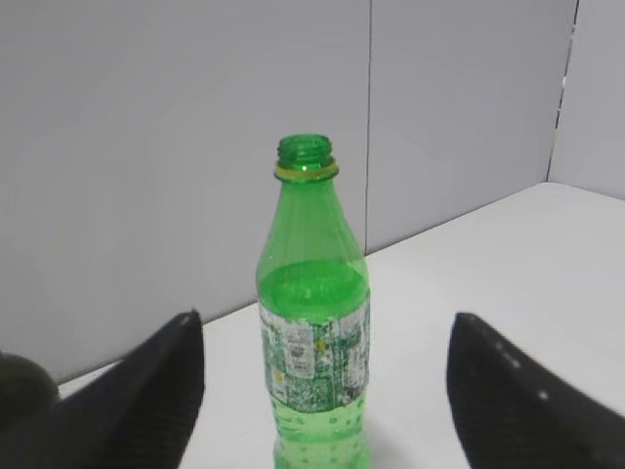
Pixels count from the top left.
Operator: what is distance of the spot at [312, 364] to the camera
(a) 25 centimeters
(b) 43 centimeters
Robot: a
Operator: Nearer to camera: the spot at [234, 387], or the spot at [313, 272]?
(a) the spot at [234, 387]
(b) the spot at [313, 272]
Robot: b
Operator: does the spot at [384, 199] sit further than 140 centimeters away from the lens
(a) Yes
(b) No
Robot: b
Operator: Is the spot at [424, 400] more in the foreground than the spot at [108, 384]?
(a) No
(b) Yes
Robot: a
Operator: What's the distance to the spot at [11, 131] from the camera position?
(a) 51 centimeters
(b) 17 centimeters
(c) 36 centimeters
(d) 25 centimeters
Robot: c
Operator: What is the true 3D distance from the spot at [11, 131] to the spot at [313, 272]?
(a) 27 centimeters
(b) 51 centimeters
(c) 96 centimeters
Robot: a
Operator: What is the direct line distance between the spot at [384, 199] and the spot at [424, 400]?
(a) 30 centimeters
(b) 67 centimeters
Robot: a
